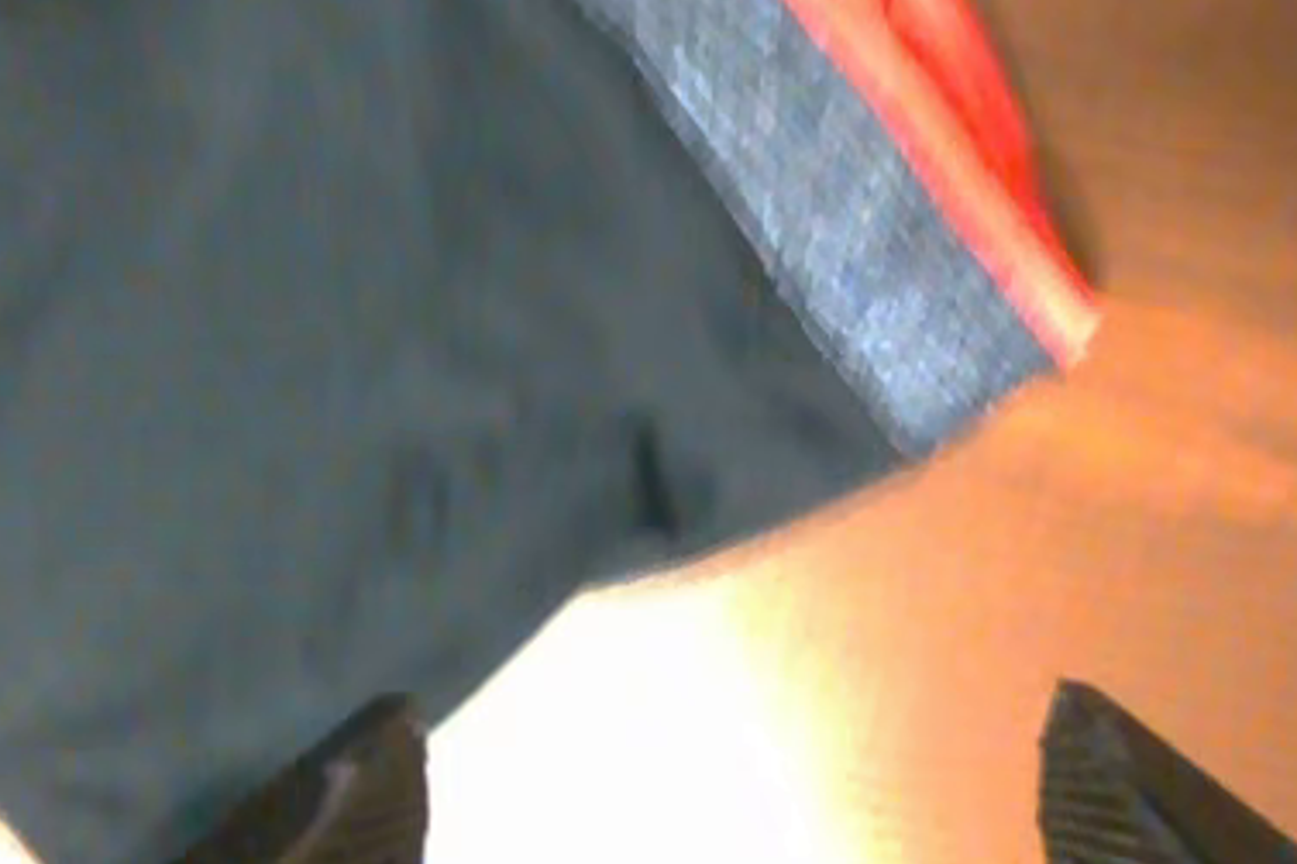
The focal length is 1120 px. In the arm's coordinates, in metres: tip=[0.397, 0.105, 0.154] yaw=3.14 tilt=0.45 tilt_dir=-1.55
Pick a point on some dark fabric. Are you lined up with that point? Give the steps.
Dark fabric: at (249, 325)
Spot straight below the gripper: (736, 534)
Offset right in the image ~ -0.114 m
Offset up in the image ~ 0.049 m
Image right, in the arm's axes = (cos(yaw), sin(yaw)) = (cos(3.14), sin(3.14)) = (-1.000, 0.002)
Image up, in the arm's axes = (-sin(yaw), cos(yaw)) = (-0.002, -1.000)
Move = offset right * image right + offset up * image up = -0.114 * (-1.000, 0.002) + 0.049 * (-0.002, -1.000) = (0.114, -0.049) m
Target = tip + move = (0.397, 0.105) + (0.114, -0.049) = (0.511, 0.056) m
Length of the move = sqrt(0.114**2 + (-0.049)**2) = 0.124 m
Lined up (within 0.02 m)? 0.124 >= 0.02, so no
